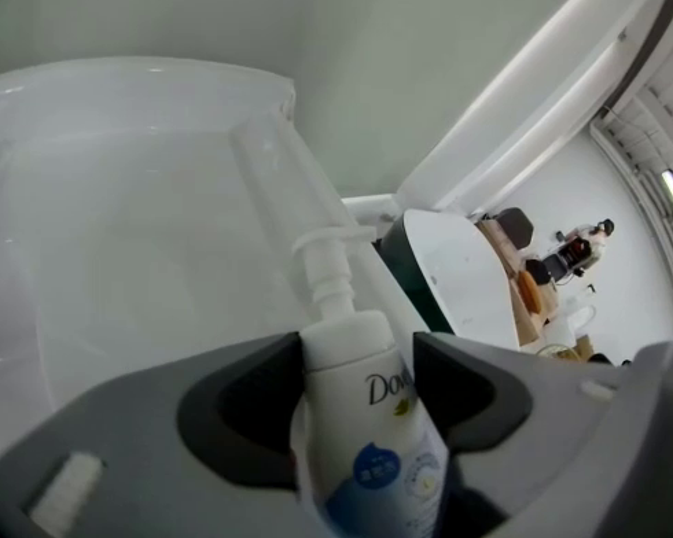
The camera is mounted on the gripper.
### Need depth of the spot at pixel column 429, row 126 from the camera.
Its depth is about 56.9 centimetres.

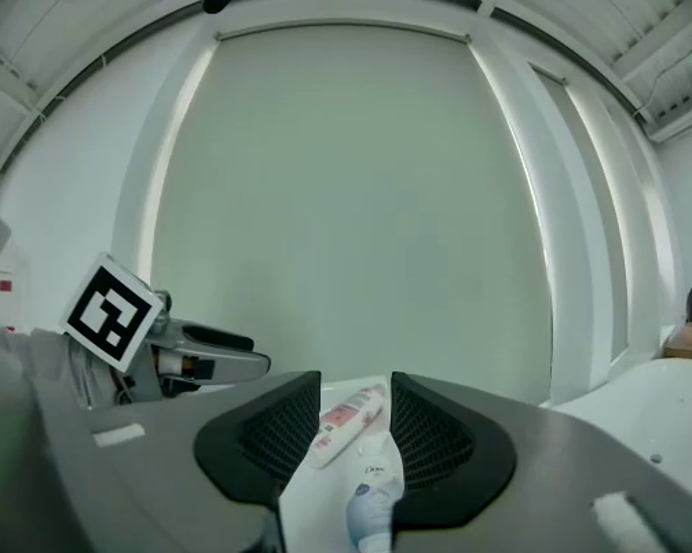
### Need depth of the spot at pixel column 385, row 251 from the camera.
Its depth is about 61.9 centimetres.

